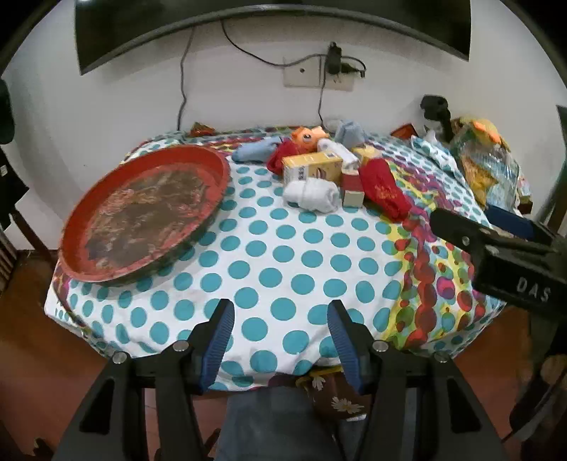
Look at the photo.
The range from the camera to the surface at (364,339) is 8 centimeters.
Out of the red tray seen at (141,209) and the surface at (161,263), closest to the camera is the surface at (161,263).
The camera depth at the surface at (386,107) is 44 centimeters.
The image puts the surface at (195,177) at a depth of 37 centimeters.
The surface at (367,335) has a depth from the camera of 8 centimeters.
